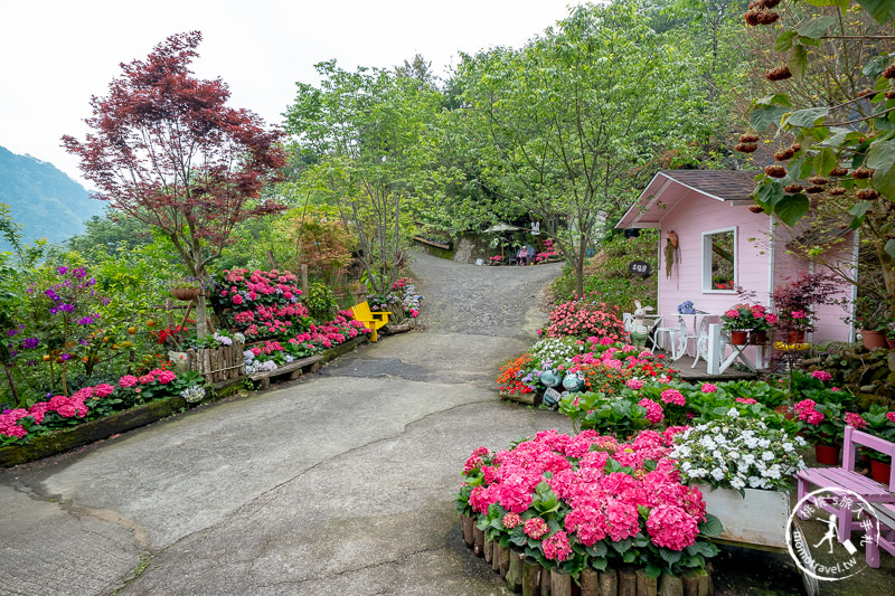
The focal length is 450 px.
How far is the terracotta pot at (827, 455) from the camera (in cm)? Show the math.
Endpoints: (815, 455), (839, 455)
True size ≈ 19.5 cm
Apparent size = 839 − 815 = 24 px
Depth = focal length × true size / apparent size = 450 × 19.5 / 24 = 365.6 cm
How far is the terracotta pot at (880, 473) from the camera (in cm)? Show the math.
Endpoints: (870, 459), (889, 483)
True size ≈ 21.0 cm
Apparent size = √((889 − 870)² + (483 − 459)²) = 31 px
Depth = focal length × true size / apparent size = 450 × 21.0 / 31 = 304.8 cm
